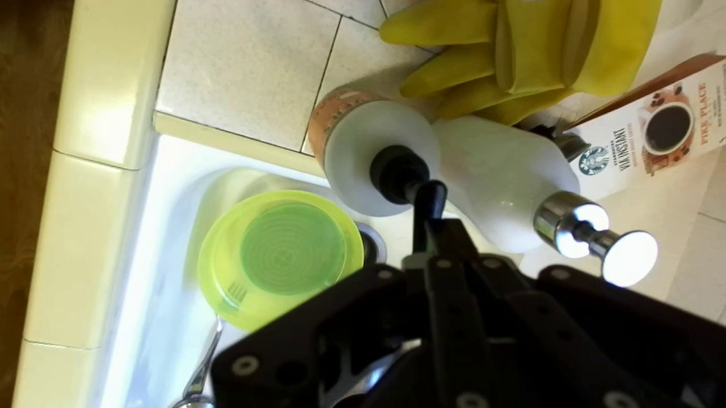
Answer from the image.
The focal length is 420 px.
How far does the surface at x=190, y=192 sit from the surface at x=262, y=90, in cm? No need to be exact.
In the real scene, the surface at x=262, y=90 and the surface at x=190, y=192 are separated by 13 centimeters, point to point.

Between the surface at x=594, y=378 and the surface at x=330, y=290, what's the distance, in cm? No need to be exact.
Straight-line distance, the surface at x=594, y=378 to the surface at x=330, y=290: 6 centimeters.

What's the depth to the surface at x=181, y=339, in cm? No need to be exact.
The picture puts the surface at x=181, y=339 at a depth of 54 centimeters.

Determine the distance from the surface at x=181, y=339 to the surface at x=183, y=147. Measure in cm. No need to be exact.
In the real scene, the surface at x=181, y=339 and the surface at x=183, y=147 are separated by 33 centimeters, point to point.

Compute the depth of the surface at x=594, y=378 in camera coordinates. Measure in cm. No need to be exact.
The picture puts the surface at x=594, y=378 at a depth of 7 centimeters.

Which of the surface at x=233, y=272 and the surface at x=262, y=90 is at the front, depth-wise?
Weighing the surface at x=233, y=272 against the surface at x=262, y=90 for camera distance, the nearer is the surface at x=262, y=90.

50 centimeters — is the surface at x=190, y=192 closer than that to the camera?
yes

